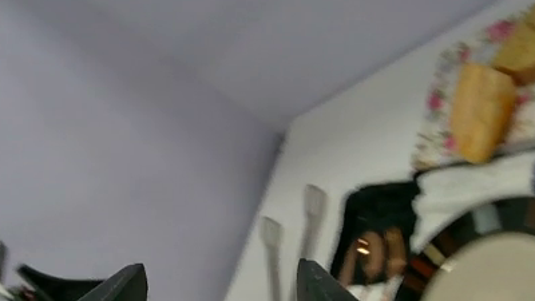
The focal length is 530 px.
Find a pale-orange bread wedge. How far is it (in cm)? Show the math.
Pixel: (484, 98)
Opposite edges: (452, 106), (509, 122)
Apparent size = √((509 - 452)² + (122 - 106)²) = 59 px
True size ≈ 6.5 cm
Distance = focal length · true size / apparent size = 530 · 6.5 / 59 = 58.4 cm
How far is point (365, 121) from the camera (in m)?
0.853
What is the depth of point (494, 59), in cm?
62.0
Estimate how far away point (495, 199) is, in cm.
49.8
